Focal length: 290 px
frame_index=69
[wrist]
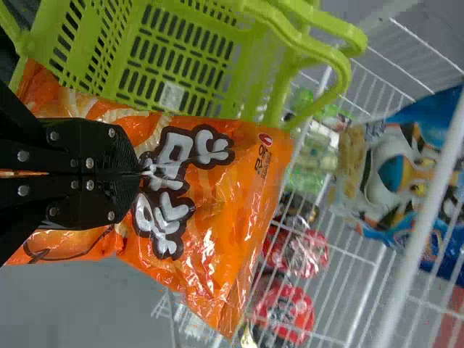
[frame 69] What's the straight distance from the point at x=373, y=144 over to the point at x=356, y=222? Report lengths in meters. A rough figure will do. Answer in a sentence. The estimated distance from the point at x=356, y=222 to the point at x=373, y=144 is 0.13 m.
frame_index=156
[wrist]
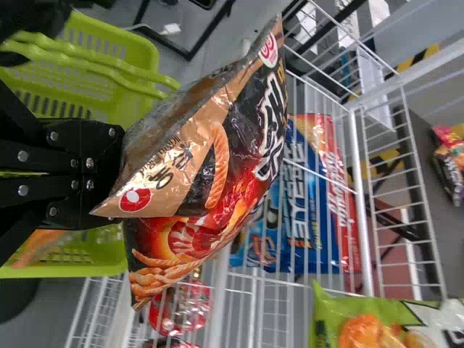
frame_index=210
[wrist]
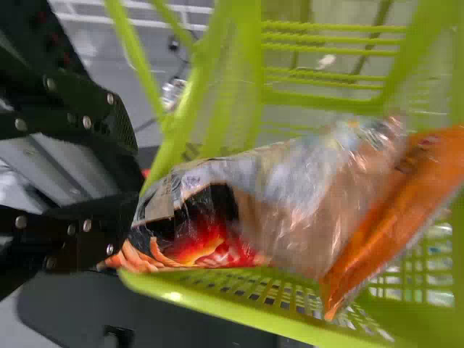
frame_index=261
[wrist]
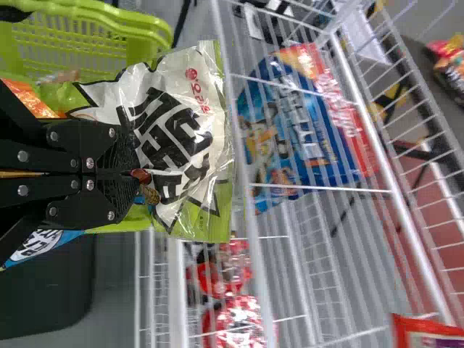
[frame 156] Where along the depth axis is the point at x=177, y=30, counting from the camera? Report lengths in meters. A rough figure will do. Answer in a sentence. The point at x=177, y=30 sits 1.63 m from the camera.
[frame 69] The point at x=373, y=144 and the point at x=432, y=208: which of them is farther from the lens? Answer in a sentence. Of the point at x=373, y=144 and the point at x=432, y=208, the one farther from the camera is the point at x=373, y=144.
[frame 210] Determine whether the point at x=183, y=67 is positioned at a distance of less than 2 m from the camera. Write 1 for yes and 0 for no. 1
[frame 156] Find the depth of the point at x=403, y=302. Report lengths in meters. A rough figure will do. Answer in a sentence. The point at x=403, y=302 appears at a camera distance of 0.32 m.
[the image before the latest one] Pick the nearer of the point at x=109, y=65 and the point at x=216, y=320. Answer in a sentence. Weighing the point at x=109, y=65 against the point at x=216, y=320 for camera distance, the nearer is the point at x=216, y=320.
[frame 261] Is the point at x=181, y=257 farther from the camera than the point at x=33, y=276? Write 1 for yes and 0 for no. 0
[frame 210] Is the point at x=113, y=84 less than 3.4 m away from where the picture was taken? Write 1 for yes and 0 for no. 1
